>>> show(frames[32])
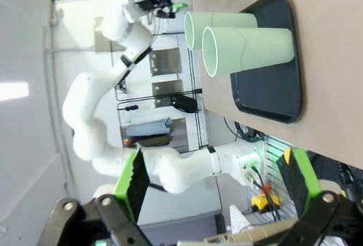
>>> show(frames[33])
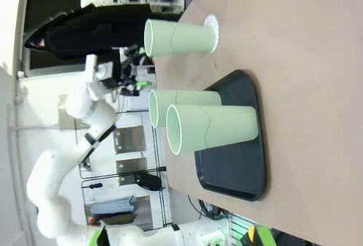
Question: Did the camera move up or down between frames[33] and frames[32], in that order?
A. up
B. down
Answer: B.

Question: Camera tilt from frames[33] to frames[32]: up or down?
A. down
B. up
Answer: A.

